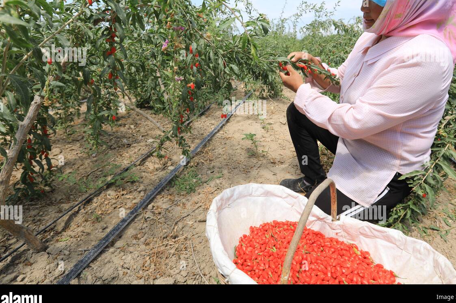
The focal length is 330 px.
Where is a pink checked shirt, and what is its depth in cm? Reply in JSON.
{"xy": [381, 109], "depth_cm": 86.7}
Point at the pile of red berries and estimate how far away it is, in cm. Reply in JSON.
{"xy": [306, 257], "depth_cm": 84.1}
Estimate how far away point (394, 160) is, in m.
0.95
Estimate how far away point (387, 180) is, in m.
0.96
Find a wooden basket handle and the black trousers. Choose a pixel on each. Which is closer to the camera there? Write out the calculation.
Wooden basket handle: at (303, 222), depth ~ 69.8 cm
Black trousers: at (317, 173), depth ~ 130.6 cm
Comparison: 69.8 < 130.6
Closer: wooden basket handle
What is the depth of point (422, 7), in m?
0.86
